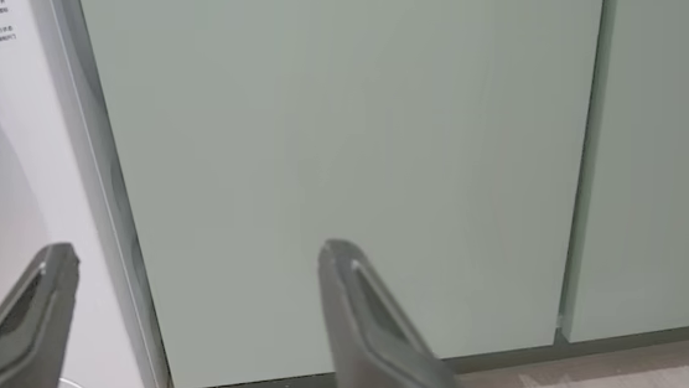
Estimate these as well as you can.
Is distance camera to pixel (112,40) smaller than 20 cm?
no
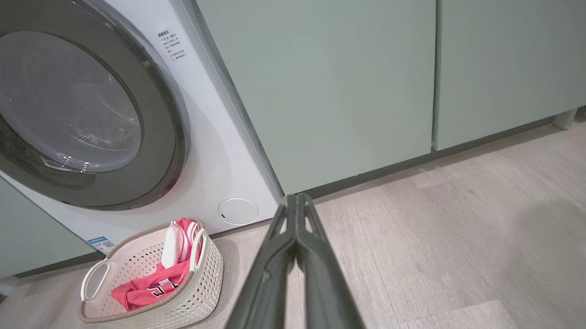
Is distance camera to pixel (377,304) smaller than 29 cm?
no
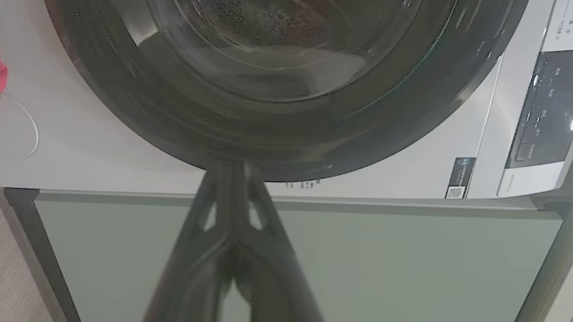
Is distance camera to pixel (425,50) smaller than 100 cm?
yes
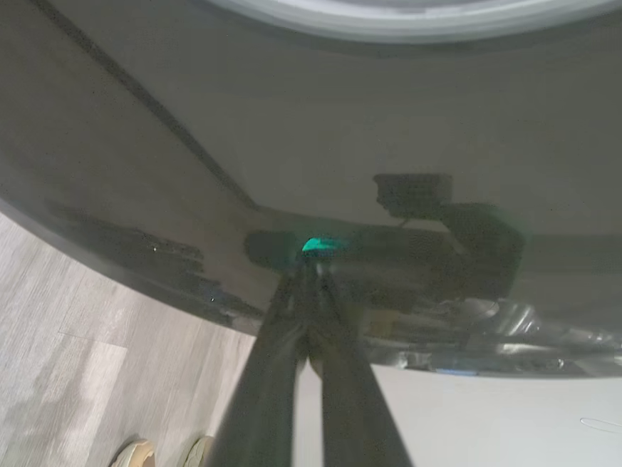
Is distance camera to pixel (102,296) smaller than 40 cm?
no
